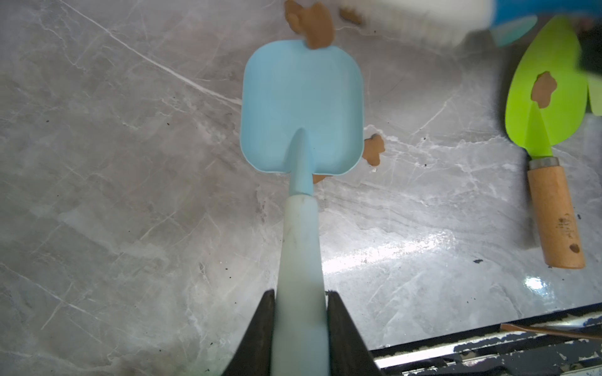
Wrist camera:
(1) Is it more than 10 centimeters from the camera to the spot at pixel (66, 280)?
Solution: Yes
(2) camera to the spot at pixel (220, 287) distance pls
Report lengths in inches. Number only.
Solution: 8.7
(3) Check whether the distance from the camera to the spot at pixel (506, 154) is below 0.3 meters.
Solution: Yes
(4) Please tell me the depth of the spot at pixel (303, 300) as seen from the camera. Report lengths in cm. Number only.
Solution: 8.0
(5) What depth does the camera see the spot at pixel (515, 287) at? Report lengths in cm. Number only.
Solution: 20.7
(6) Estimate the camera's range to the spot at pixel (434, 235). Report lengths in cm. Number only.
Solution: 20.8
